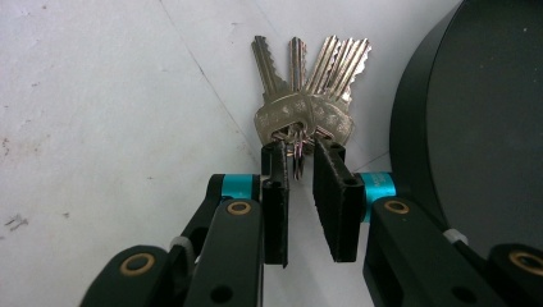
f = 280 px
Where along the depth axis is the spot at (388, 164), counting from the camera (m)? Round it. Just the number.
0.12
Compute the depth of the tray wall at (410, 115) in camera coordinates. (Unit: m) Round it. Just the number.
0.10
How far is the spot at (519, 133) from where the picture was taken (m)? Round it. Just the number.
0.12
Estimate, in the real 3D scene, the distance from the tray wall at (410, 115) to the spot at (519, 133). (Unit: m) Round it. Just the number.
0.06
Report the depth value at the spot at (302, 53). (Unit: m) Round it. Just the number.
0.12
How far from the camera would you say the spot at (392, 46) is (m)? Round it. Just the number.
0.12
Quick one: depth of the spot at (195, 142) (m)? Round it. Just the number.
0.12
